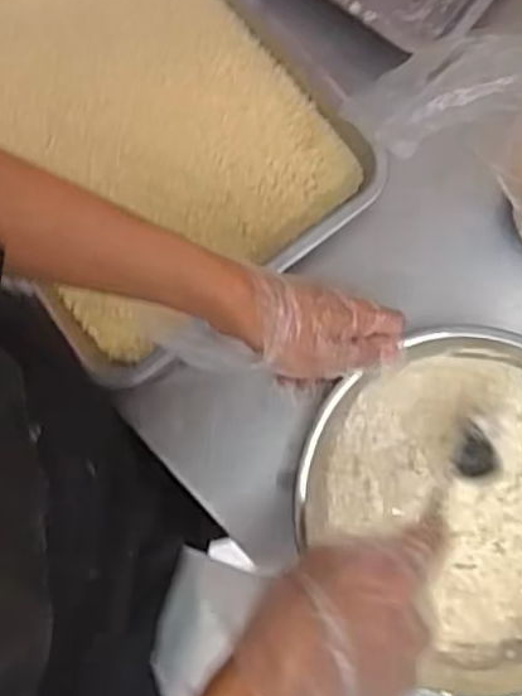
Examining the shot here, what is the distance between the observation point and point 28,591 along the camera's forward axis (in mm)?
391

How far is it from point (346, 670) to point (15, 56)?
0.52 m

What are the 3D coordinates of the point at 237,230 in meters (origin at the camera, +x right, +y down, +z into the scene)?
(-0.018, -0.098, 0.607)

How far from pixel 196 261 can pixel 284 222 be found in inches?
6.88

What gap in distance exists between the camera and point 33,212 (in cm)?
41.7

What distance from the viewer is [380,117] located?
0.55m

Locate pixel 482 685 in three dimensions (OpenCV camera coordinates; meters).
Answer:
(0.144, 0.208, 0.542)

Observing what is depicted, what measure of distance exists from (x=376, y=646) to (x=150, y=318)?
1.011 feet

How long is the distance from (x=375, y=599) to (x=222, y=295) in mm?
180

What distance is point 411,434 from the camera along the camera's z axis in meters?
0.58

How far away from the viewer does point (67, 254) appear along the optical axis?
0.43m

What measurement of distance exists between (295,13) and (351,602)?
449 millimetres

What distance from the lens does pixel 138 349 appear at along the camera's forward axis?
0.62m

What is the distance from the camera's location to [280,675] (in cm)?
37.2

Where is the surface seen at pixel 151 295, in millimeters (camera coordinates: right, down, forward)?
(-64, -35, 466)

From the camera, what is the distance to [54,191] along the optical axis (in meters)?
0.43

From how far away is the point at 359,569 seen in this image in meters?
0.41

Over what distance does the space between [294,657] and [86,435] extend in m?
0.21
